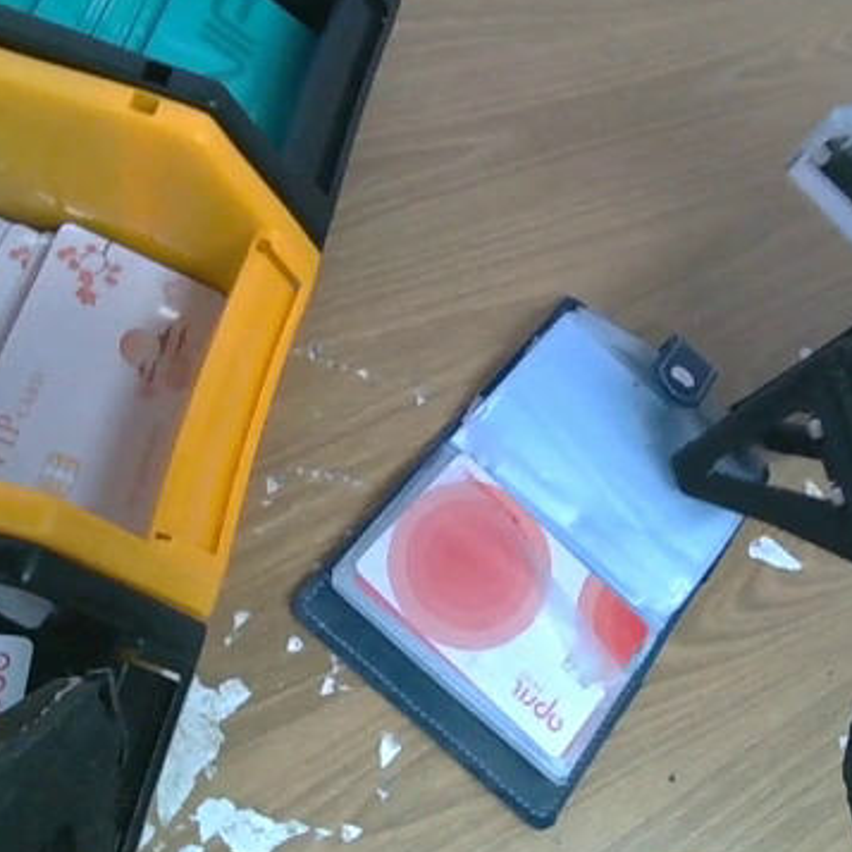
Relative to the camera, the card holder at pixel [569, 440] sits at a depth of 32 cm.
The real width of the card holder at pixel [569, 440] is roughly 10 cm.
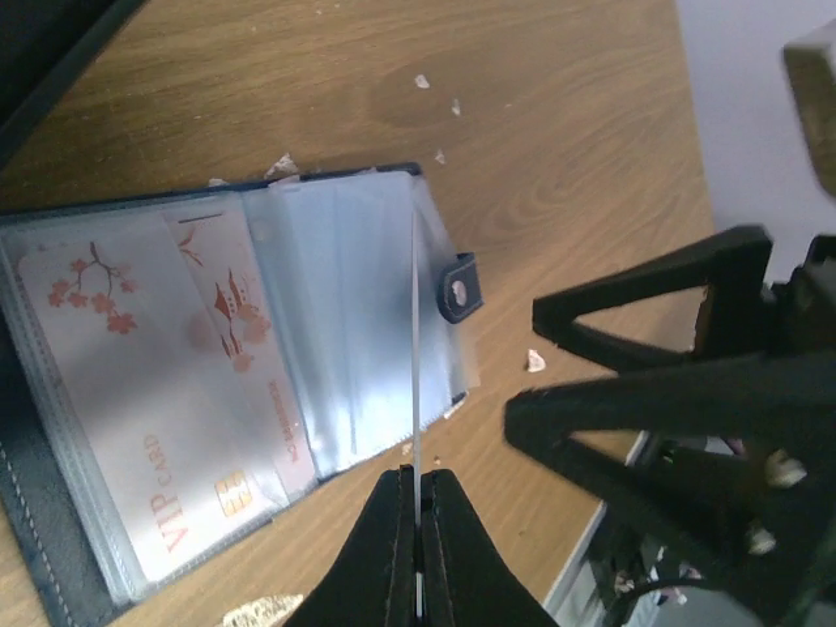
Relative to the camera, the card at pixel [149, 382] sits at a depth of 13 cm.
